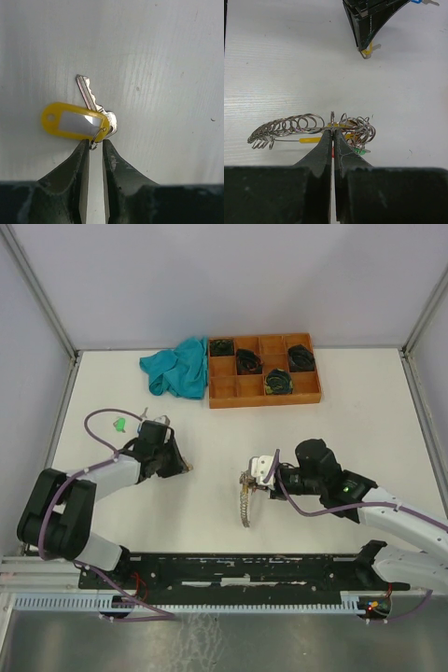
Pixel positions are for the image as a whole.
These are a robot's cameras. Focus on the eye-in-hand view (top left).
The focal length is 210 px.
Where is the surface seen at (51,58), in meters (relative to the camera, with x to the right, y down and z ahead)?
(-0.036, -0.032, 0.122)

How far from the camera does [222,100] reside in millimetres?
210

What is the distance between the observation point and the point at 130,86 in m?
0.155

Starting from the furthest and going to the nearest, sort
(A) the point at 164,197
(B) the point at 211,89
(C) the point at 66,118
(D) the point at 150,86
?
(B) the point at 211,89 > (D) the point at 150,86 > (C) the point at 66,118 > (A) the point at 164,197

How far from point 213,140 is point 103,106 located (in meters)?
0.140

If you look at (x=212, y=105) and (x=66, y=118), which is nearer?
(x=66, y=118)

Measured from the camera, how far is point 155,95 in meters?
0.169

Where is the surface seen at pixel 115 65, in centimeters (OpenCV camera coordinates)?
(0.3, -3.1, 14.4)

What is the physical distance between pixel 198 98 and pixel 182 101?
0.065ft

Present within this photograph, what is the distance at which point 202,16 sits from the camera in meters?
0.165

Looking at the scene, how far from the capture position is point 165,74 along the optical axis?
6.55 inches

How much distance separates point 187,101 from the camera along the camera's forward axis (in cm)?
18.8

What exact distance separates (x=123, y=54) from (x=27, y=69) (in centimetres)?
6.4

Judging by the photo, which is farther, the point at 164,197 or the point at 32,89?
the point at 32,89

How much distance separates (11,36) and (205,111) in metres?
0.177

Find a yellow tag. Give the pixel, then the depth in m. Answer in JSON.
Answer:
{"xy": [74, 122], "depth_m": 0.137}

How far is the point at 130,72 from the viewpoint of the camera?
0.151 m

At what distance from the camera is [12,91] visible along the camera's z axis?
11.7 cm
